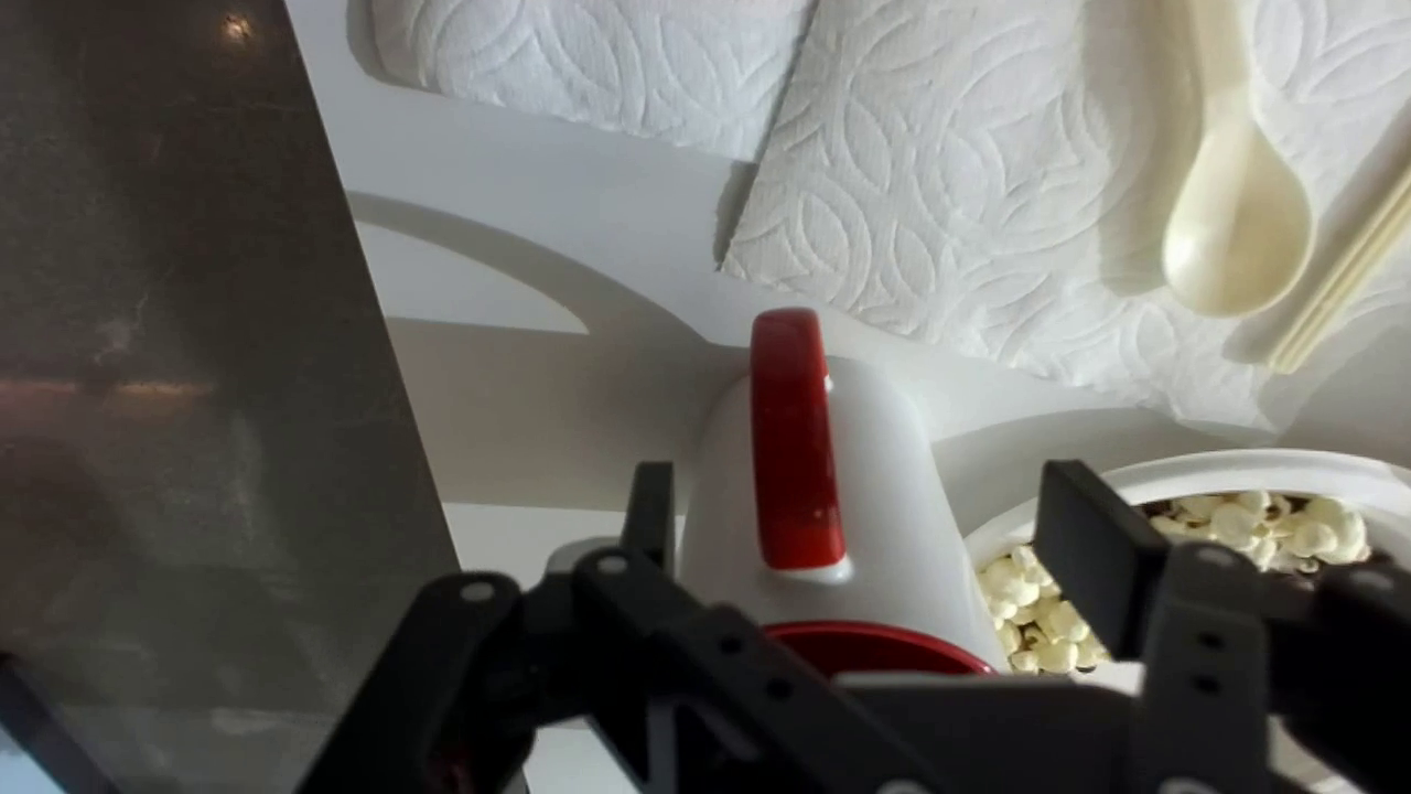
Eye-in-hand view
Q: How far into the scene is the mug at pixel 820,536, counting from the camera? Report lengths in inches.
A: 6.2 inches.
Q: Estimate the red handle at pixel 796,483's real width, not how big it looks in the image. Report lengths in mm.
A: 15 millimetres.
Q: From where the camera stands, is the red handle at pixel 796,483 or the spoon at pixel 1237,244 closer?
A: The red handle.
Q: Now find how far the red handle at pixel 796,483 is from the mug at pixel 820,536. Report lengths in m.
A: 0.011 metres.
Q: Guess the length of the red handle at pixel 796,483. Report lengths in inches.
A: 2.2 inches.
